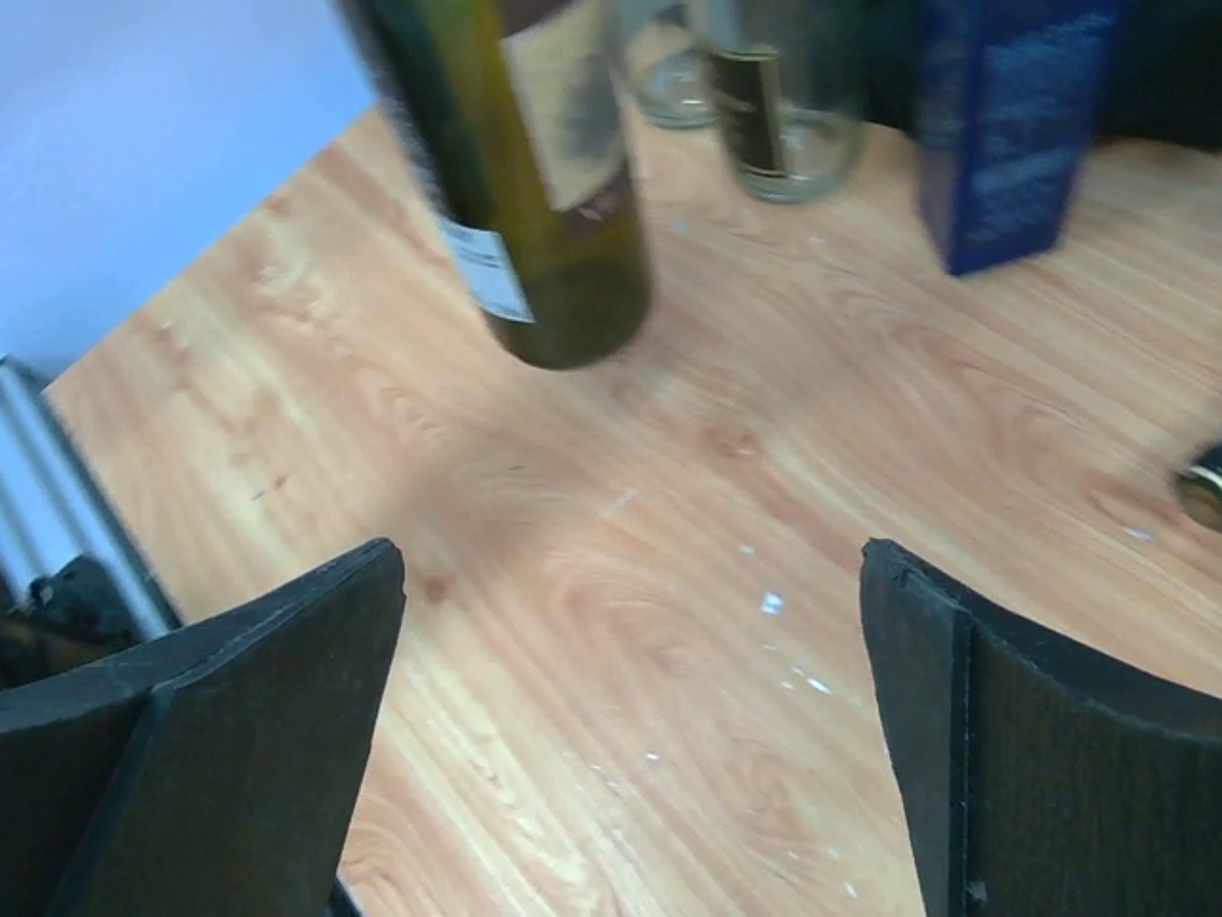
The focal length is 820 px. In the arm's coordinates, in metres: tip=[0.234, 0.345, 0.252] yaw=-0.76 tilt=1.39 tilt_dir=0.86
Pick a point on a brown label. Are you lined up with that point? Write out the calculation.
Brown label: at (554, 42)
Going straight down, the gripper lands at: (776, 766)
Error right in the image ≈ -0.026 m
Error up in the image ≈ 0.159 m
Image right, in the arm's axes = (cos(yaw), sin(yaw)) = (cos(-0.76), sin(-0.76)) = (0.725, -0.689)
Image up, in the arm's axes = (-sin(yaw), cos(yaw)) = (0.689, 0.725)
Move = error right * image right + error up * image up = -0.026 * (0.725, -0.689) + 0.159 * (0.689, 0.725) = (0.091, 0.133) m
Target = tip + move = (0.234, 0.345) + (0.091, 0.133) = (0.325, 0.478) m
Distance to move = sqrt(0.091^2 + 0.133^2) = 0.161 m
Lined up (within 0.02 m)? 0.161 >= 0.02, so no
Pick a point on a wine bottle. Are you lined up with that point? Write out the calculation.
Wine bottle: at (487, 67)
Going straight down, the gripper lands at: (776, 766)
Error right in the image ≈ -0.044 m
Error up in the image ≈ 0.150 m
Image right, in the arm's axes = (cos(yaw), sin(yaw)) = (cos(-0.76), sin(-0.76)) = (0.725, -0.689)
Image up, in the arm's axes = (-sin(yaw), cos(yaw)) = (0.689, 0.725)
Move = error right * image right + error up * image up = -0.044 * (0.725, -0.689) + 0.150 * (0.689, 0.725) = (0.071, 0.139) m
Target = tip + move = (0.234, 0.345) + (0.071, 0.139) = (0.305, 0.484) m
Distance to move = sqrt(0.071^2 + 0.139^2) = 0.156 m
Lined up (within 0.02 m)? 0.156 >= 0.02, so no
